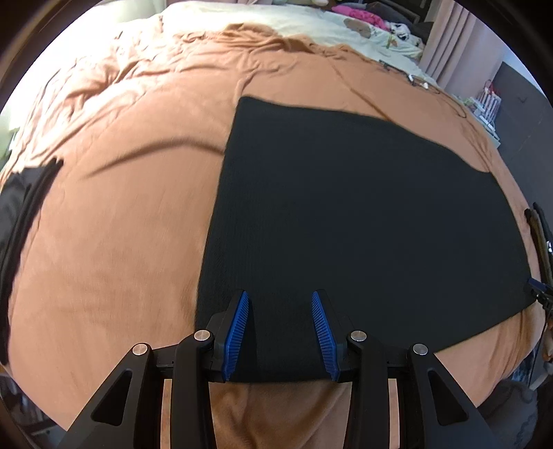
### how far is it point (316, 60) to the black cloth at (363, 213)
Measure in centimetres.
About 46.3 cm.

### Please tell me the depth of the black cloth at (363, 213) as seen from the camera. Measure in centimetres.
About 17.7 cm.

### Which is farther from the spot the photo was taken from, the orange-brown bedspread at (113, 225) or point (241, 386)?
The orange-brown bedspread at (113, 225) is farther.

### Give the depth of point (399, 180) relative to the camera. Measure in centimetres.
20.6 cm.

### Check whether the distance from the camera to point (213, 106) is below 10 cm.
No.

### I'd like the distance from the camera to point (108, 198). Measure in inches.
It's about 6.3 in away.

